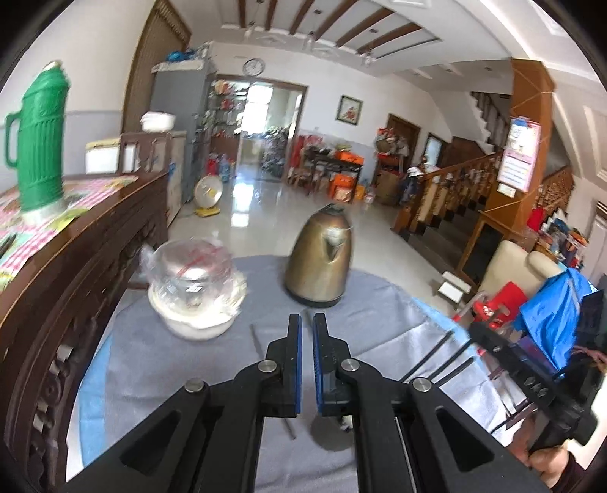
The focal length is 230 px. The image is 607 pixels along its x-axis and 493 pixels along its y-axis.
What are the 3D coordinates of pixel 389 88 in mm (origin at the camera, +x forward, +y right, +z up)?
(3621, 1798, 3583)

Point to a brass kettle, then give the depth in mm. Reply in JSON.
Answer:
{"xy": [321, 262], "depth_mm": 491}

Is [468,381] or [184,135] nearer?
[468,381]

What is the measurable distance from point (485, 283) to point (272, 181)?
3.939m

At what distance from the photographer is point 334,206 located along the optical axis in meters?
0.507

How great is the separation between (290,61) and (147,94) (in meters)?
2.783

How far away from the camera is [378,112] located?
392.7cm

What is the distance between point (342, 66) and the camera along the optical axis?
3279 millimetres

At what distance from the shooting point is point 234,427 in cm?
5.0

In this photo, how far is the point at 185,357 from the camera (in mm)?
345

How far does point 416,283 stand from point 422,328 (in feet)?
5.450

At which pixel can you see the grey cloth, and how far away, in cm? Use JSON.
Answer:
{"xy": [379, 315], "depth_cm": 56.3}

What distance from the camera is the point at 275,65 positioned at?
3.104 metres

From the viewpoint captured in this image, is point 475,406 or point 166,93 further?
point 166,93

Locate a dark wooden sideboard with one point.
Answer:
[76,266]

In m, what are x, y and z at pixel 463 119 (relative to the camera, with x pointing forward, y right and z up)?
(3.560, 3.574, 3.154)

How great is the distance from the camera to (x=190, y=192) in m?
2.456

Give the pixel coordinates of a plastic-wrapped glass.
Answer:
[197,288]

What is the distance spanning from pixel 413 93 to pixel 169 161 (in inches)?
202.35

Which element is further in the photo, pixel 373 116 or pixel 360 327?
pixel 373 116

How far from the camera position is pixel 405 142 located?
14.431ft

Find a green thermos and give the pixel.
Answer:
(40,140)
